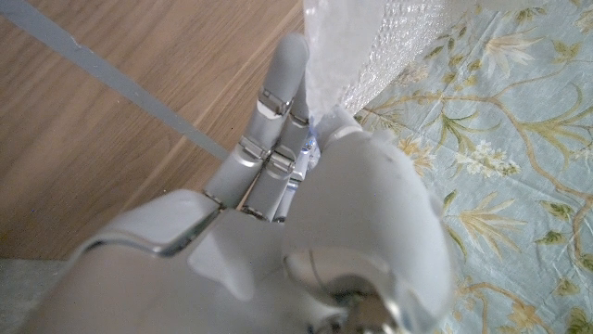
How far away from the viewer does pixel (269, 25) sit, in mm? Answer: 305
For this image, determine the depth of pixel (437, 172). Give it in mm. Answer: 477
Can you tell me which is farther away, pixel (513, 266) or pixel (178, 160)? Answer: pixel (513, 266)
Pick the farther one: pixel (145, 41) or pixel (446, 187). Answer: pixel (446, 187)
How far apart, point to point, are pixel (446, 187) and pixel (519, 250), in mm? Answer: 154
